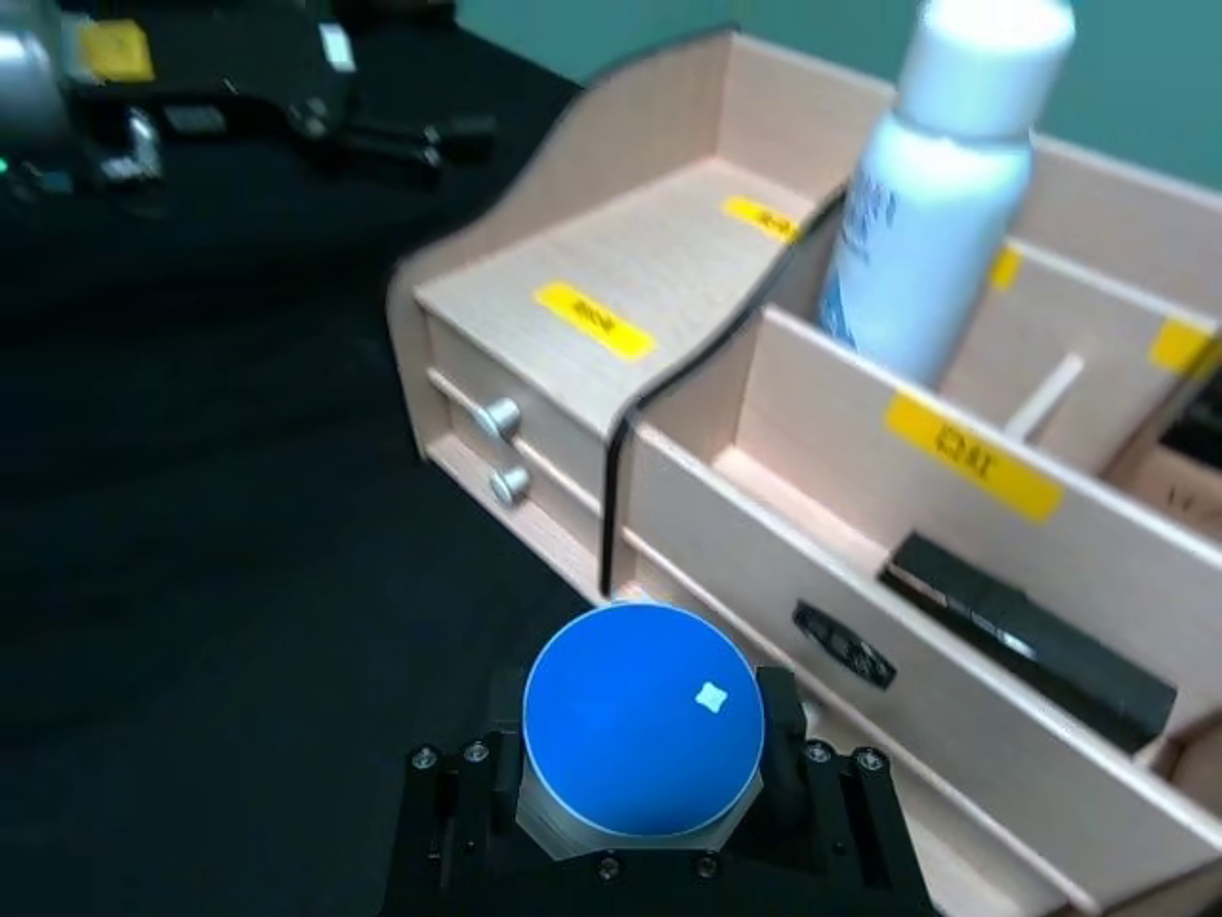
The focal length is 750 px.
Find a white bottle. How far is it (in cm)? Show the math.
Pixel: (944, 170)
Edges: (869, 142), (1018, 203)
Apparent size = √((1018 - 869)² + (203 - 142)²) = 161 px
Physical size ≈ 4.1 cm
Depth = focal length × physical size / apparent size = 750 × 4.1 / 161 = 19.1 cm
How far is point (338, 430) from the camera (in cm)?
34.0
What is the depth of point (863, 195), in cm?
20.4
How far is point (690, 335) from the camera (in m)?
0.262
